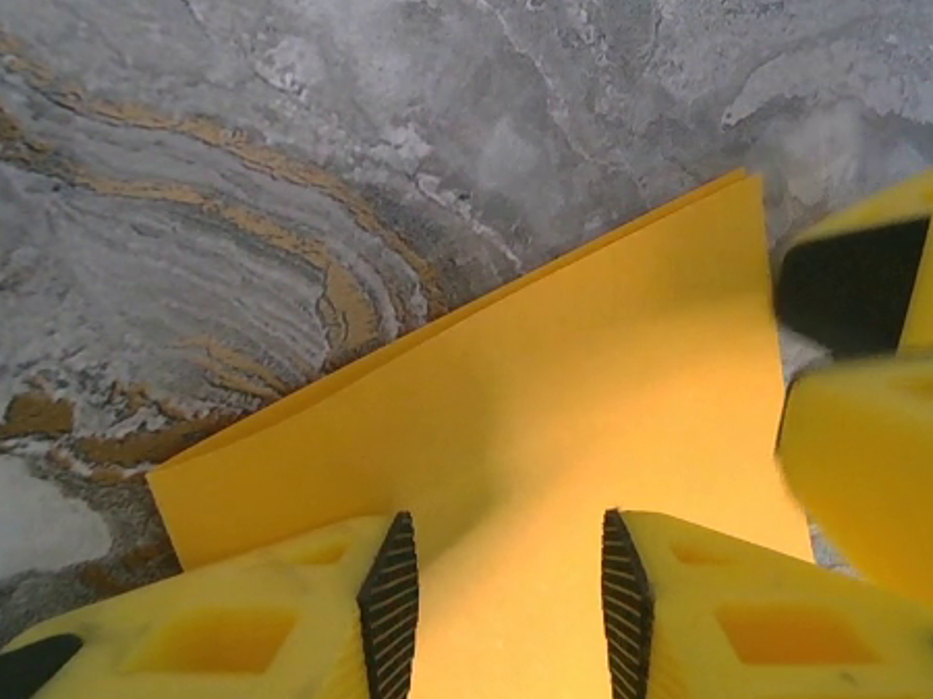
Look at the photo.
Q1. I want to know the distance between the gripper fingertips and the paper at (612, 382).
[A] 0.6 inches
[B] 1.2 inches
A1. B

